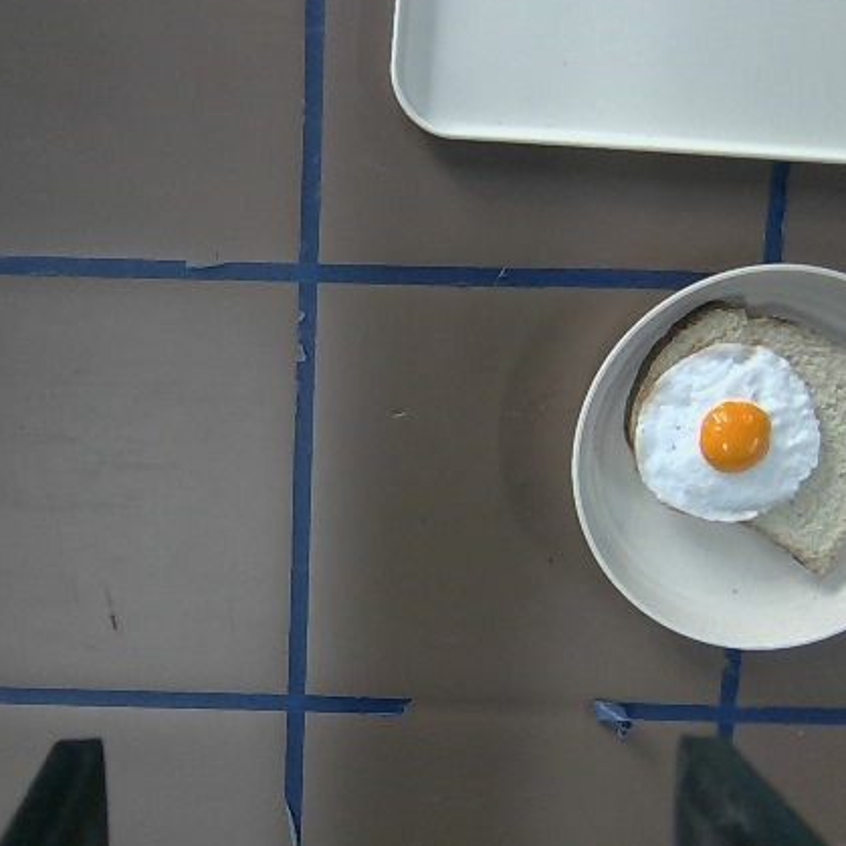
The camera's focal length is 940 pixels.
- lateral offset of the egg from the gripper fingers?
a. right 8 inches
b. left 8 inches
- a
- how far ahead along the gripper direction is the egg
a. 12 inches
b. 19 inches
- a
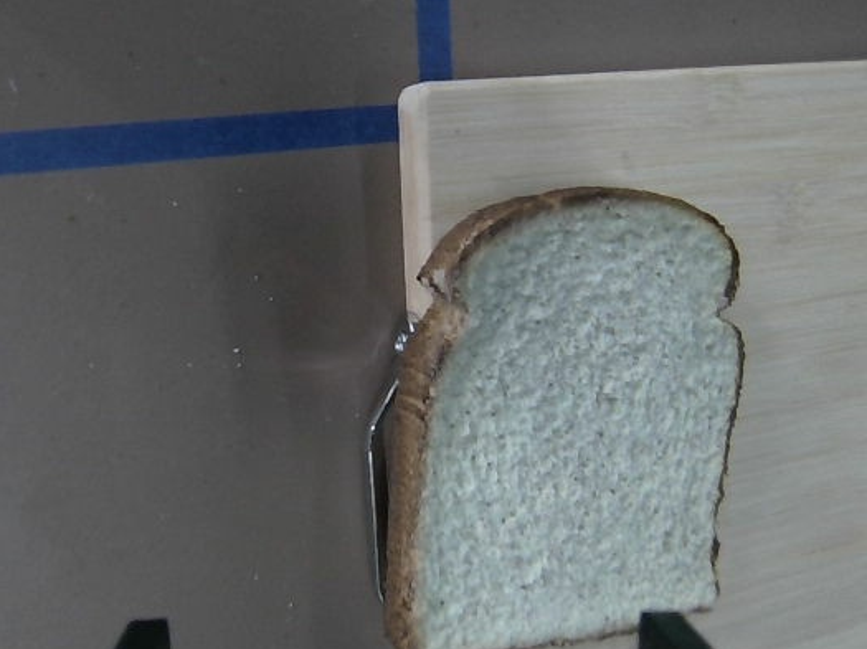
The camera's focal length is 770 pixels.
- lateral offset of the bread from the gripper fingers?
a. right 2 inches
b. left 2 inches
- a
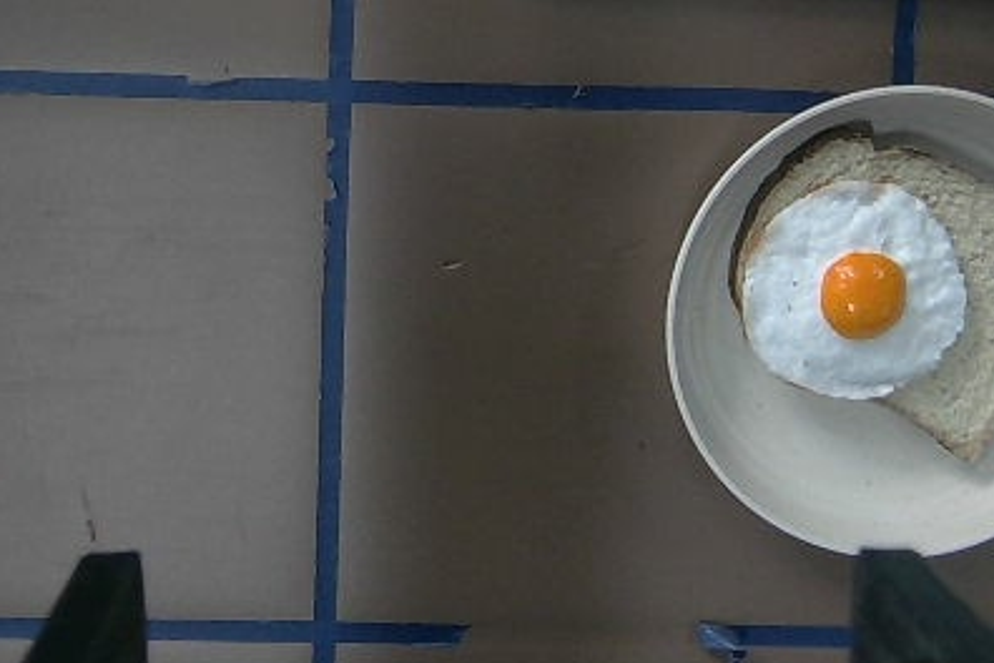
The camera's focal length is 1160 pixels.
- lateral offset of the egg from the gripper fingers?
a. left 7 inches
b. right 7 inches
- b
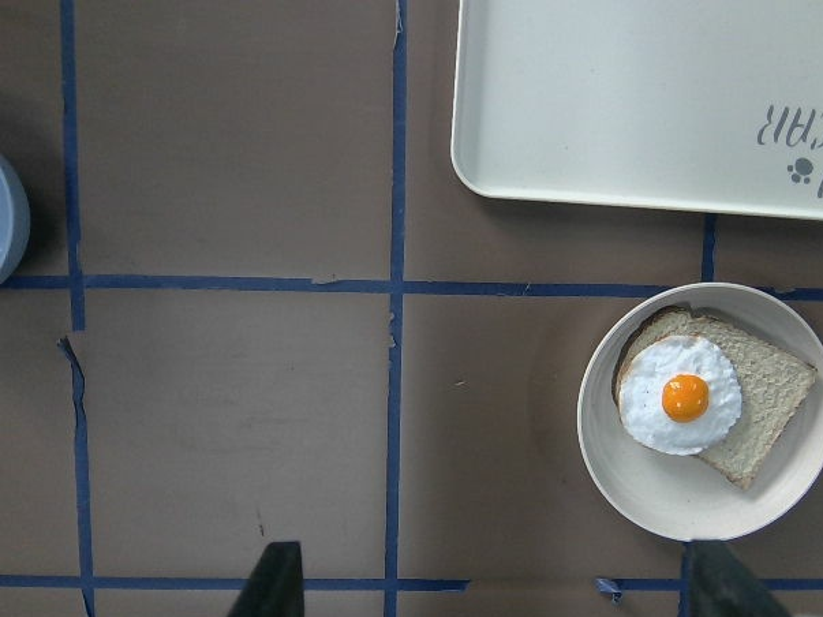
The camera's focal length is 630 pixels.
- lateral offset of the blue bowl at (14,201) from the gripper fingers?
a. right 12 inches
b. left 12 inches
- b
